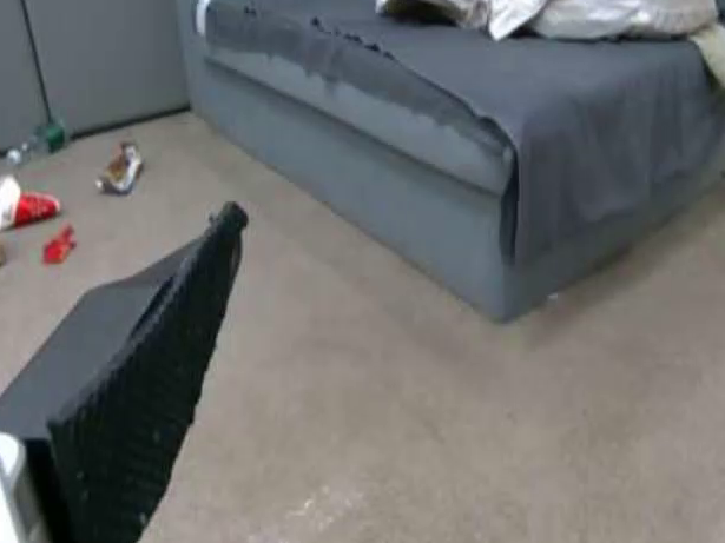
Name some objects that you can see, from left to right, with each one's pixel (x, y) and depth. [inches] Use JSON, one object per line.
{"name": "green plastic bottle", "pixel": [50, 137], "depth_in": 61.0}
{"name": "red crumpled wrapper", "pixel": [57, 250], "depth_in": 44.1}

